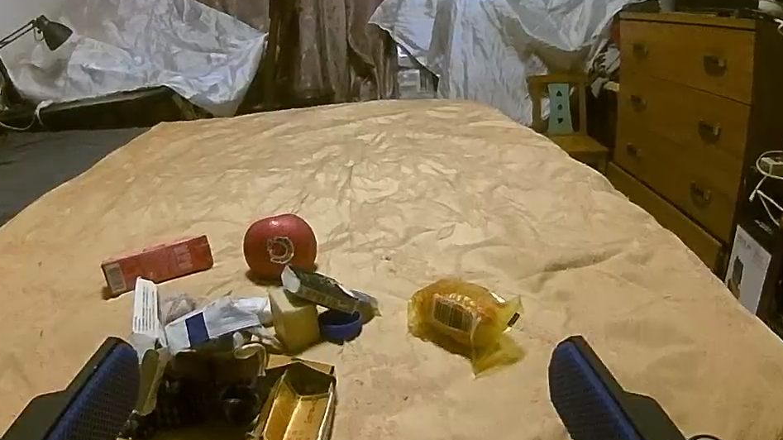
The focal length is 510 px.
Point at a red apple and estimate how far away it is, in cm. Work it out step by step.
Location: (277, 242)
Edge pixels: (245, 257), (314, 236)
Size in the image = sqrt((314 - 245)**2 + (257 - 236)**2) = 72 px
True size ~ 8.1 cm
Distance = focal length * true size / size in the image = 510 * 8.1 / 72 = 57.4 cm
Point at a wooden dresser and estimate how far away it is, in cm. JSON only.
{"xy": [713, 93], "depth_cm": 111.0}
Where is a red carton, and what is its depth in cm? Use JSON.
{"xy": [180, 257], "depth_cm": 57.7}
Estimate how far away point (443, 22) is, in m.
2.170
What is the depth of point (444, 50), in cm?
219.1
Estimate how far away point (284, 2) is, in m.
2.425
